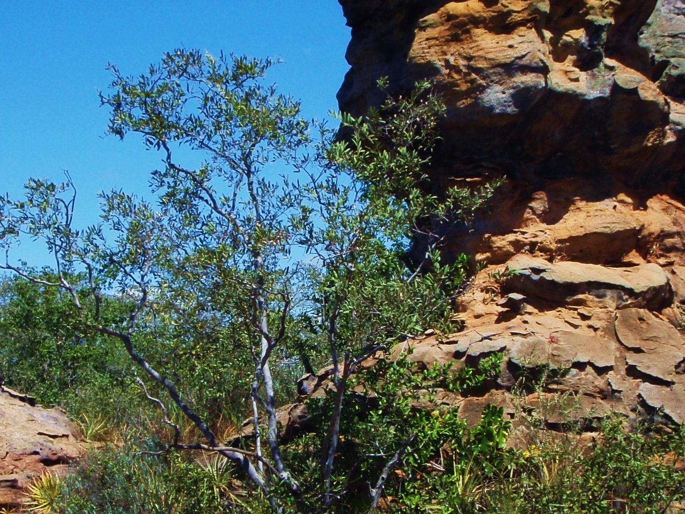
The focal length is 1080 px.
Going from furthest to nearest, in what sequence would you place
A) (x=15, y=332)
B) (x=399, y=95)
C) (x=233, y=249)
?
1. (x=15, y=332)
2. (x=399, y=95)
3. (x=233, y=249)

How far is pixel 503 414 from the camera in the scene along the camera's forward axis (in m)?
9.24

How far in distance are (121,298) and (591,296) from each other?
5.07 m

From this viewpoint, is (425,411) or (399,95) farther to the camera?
(399,95)

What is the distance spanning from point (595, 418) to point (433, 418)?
188 cm

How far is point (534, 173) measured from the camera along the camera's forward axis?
11.9 meters

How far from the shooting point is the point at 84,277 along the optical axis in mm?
8176

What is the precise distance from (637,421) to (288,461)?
2961 millimetres

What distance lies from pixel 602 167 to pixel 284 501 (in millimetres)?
6220

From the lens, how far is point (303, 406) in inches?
396

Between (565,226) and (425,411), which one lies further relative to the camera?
(565,226)

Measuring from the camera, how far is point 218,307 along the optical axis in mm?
7894

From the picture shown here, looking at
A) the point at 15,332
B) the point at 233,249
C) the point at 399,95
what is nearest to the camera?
the point at 233,249

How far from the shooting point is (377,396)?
8219 mm

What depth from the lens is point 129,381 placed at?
8.93 metres

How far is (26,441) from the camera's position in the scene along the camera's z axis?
13.3 m

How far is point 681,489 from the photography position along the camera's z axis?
784 centimetres

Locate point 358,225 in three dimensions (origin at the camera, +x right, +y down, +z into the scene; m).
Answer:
(0.11, -0.22, 7.67)

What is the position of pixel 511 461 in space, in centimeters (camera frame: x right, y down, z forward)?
(129, 156, 828)

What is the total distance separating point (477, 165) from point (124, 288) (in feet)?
15.8

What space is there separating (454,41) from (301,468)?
5109 millimetres

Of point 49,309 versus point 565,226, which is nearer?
point 49,309

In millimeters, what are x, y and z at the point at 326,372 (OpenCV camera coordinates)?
(-126, 901, 8395)
